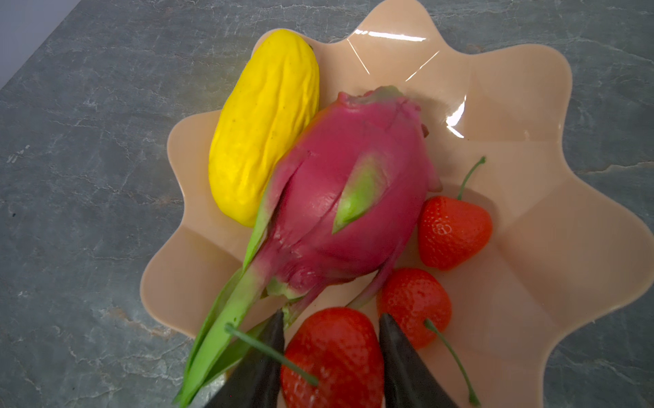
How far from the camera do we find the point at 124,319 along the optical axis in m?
0.202

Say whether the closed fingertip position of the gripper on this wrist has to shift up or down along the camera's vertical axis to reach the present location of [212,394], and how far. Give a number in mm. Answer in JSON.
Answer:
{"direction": "down", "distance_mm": 87}

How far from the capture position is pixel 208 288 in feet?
0.468

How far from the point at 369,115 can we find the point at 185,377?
144 mm

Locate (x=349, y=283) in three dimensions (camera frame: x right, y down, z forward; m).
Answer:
(0.014, 0.058, 0.162)

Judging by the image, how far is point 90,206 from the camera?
0.251m

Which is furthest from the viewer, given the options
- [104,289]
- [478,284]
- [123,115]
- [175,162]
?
[123,115]

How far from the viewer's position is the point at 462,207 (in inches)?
5.03

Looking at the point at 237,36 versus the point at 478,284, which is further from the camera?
the point at 237,36

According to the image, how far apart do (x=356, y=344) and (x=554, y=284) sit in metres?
0.101

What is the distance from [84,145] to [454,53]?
410mm

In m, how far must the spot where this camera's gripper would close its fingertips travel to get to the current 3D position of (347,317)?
0.016

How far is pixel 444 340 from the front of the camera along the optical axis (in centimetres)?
11.4

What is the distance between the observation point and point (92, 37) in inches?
14.00

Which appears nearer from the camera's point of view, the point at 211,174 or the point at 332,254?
the point at 332,254

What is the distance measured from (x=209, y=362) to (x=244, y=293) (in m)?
0.029

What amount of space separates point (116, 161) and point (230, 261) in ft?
0.725

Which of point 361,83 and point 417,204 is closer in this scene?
point 417,204

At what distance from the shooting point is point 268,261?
115mm

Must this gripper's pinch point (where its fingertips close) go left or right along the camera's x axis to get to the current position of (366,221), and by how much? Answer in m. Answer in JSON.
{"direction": "right", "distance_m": 0.017}

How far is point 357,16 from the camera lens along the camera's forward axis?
25.4 cm

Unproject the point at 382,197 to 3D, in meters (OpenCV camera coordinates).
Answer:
(0.023, 0.001, 0.101)

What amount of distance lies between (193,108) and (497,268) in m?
0.315

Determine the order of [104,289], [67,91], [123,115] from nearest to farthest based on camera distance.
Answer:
[104,289] → [123,115] → [67,91]

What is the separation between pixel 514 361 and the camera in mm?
103

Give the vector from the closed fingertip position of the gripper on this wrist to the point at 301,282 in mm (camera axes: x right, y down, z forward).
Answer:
(-14, -7, 30)

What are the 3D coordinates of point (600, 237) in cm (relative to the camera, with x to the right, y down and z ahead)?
(11.8, 1.7, 10.0)
